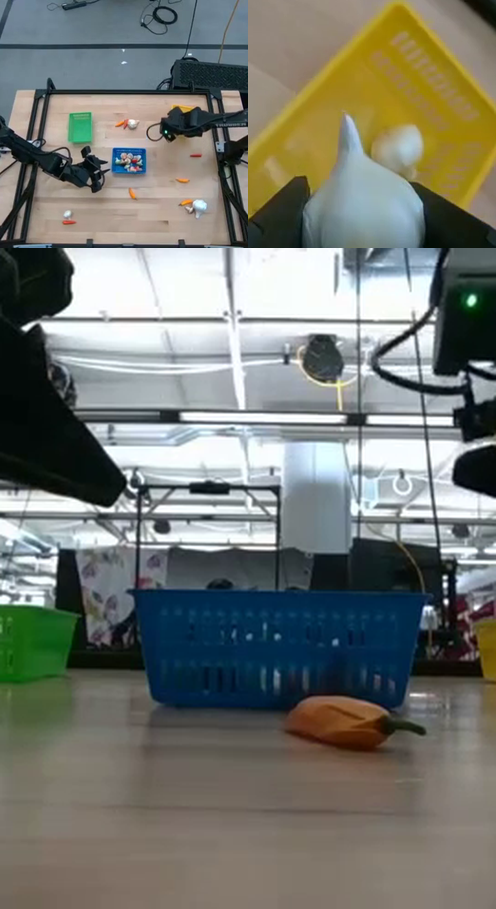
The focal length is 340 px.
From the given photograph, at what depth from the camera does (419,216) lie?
0.09m

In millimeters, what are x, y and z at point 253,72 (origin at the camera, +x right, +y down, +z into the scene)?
(-77, -34, 216)

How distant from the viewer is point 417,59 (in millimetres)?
229

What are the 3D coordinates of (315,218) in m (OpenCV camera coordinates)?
(-0.014, 0.023, 0.082)

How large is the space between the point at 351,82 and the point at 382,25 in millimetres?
51

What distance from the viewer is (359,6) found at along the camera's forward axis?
262mm

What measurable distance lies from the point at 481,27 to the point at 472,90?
11.7 cm

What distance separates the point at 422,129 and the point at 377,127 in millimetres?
37

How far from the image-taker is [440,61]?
0.728 ft

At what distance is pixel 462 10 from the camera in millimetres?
311

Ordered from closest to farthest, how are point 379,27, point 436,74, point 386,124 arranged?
point 379,27 < point 436,74 < point 386,124

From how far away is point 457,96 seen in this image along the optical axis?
0.23m

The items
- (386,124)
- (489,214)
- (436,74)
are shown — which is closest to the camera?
(436,74)

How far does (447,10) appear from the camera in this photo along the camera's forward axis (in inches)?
11.95

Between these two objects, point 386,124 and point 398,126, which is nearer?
point 398,126

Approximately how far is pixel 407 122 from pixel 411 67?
0.144 feet

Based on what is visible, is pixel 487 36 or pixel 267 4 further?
pixel 487 36

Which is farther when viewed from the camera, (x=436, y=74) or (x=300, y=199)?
(x=436, y=74)

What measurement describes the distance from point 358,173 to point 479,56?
252mm

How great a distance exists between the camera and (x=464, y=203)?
8.15 inches

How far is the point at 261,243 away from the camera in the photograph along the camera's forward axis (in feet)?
0.20

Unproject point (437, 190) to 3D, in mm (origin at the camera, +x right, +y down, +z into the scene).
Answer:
(41, 43, 227)

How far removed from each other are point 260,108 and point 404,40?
101mm
